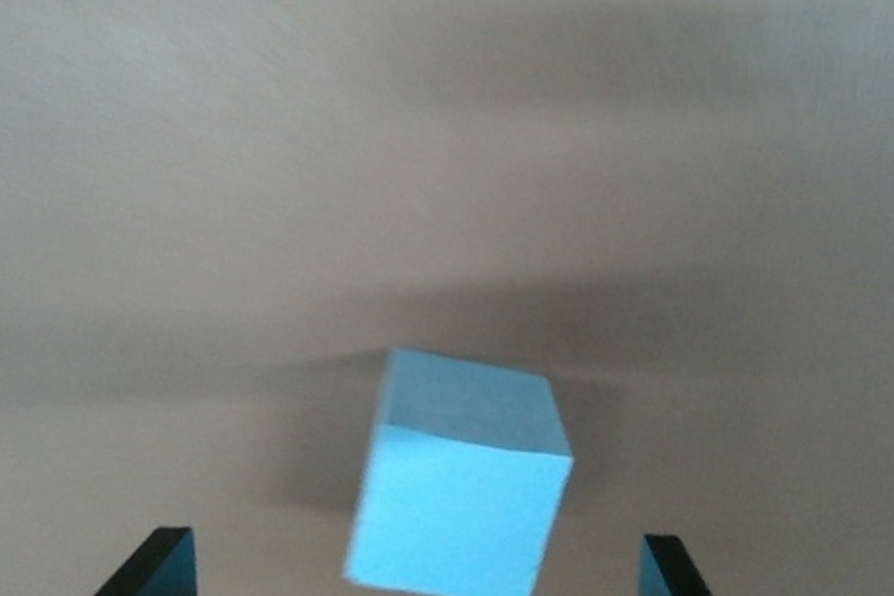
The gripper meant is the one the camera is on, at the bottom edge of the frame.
Am I, at my fingertips, closer than 3 cm to the ungrasped blue block? True or false? -> false
